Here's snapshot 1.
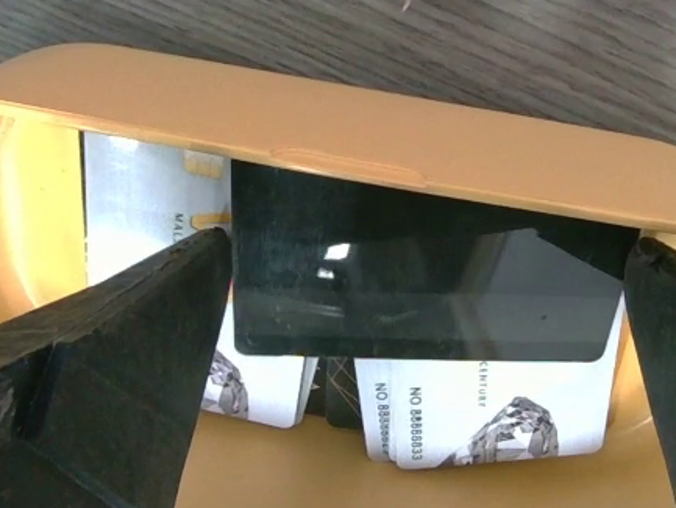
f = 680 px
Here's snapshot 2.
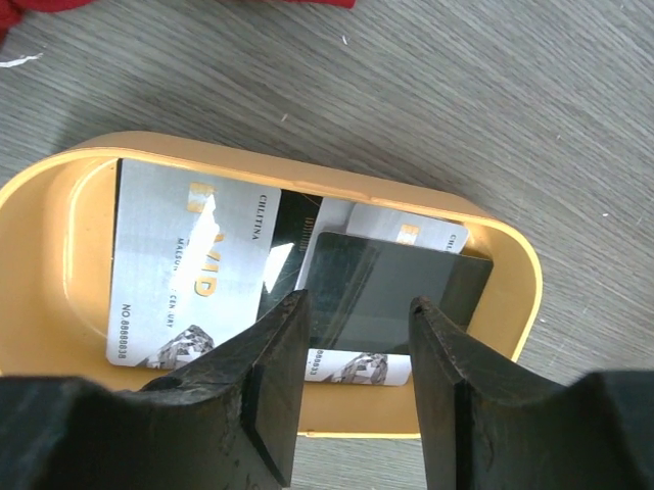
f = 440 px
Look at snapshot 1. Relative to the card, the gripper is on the left.
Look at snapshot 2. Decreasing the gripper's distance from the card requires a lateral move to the left.
